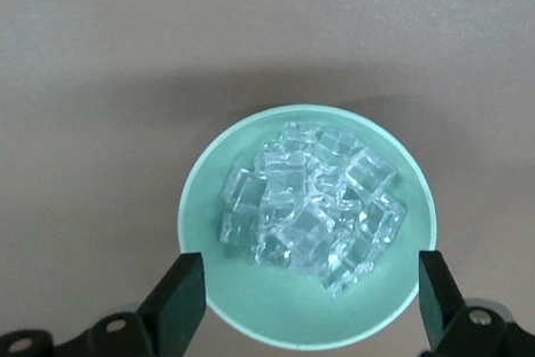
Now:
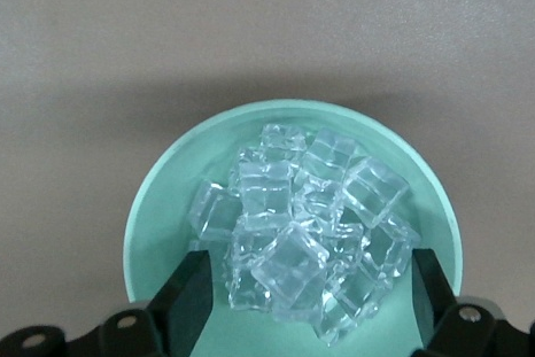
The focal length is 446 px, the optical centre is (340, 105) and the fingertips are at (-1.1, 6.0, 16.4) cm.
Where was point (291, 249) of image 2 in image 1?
[305, 219]
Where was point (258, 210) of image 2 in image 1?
[280, 189]
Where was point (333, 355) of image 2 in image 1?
[337, 303]
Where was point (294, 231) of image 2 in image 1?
[308, 205]
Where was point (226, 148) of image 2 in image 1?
[252, 141]
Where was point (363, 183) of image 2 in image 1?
[361, 168]
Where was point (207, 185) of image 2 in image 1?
[237, 170]
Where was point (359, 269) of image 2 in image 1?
[358, 236]
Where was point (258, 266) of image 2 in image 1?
[280, 232]
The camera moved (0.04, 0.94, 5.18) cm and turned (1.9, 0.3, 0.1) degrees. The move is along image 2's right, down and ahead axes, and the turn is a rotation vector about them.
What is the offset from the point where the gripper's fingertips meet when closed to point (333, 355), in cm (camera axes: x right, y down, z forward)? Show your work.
Match in image 1: (337, 303)
Lens distortion: small
With the camera's turn undone = (337, 303) rotated by (-1.9, -0.3, -0.1) degrees = (335, 321)
Parallax in y = 321 − 355 = -34 px
Pixels from centre = 321 − 105 = 216 px
Depth = (focal length × move down − pixels from centre × move ahead) ÷ parallax = (446 × 0.94 − 216 × 5.18) ÷ (-34) = (419.24 − 1118.88) ÷ (-34) = -699.64 ÷ (-34) = 20.6 cm
Right of the camera ≈ -0.3 cm
Down from the camera ≈ 11.7 cm
Offset = (right, down, depth) − fingertips = (-0.3, 11.7, 20.6) − (-1.1, 6.0, 16.4) = (0.8, 5.7, 4.2) cm
Between the fingers? no
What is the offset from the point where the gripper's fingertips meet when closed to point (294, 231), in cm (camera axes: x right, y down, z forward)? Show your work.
Match in image 1: (308, 205)
Lens distortion: small, but there's too little parallax to triangulate reliably
Depth by eye ≈ 20.4 cm
Right of the camera = (x − centre x) × depth ÷ focal length = (294 − 340) × 20.4 ÷ 446 = -2.1 cm
Down from the camera = (y − centre y) × depth ÷ focal length = (231 − 105) × 20.4 ÷ 446 = 5.8 cm
Offset = (right, down, depth) − fingertips = (-2.1, 5.8, 20.4) − (-1.1, 6.0, 16.4) = (-1.0, -0.2, 4.0) cm
Between the fingers? no
